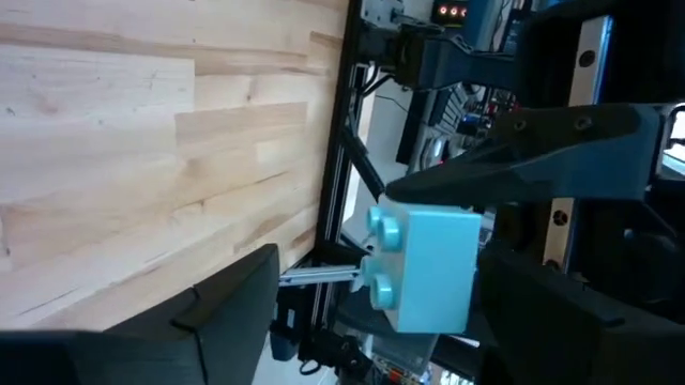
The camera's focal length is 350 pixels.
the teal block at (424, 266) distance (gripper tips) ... 2.4cm.
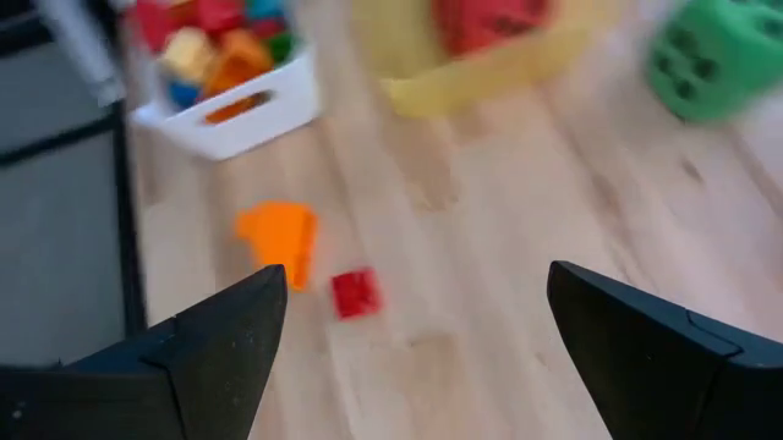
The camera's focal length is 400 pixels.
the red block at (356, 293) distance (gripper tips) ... 18.8cm.
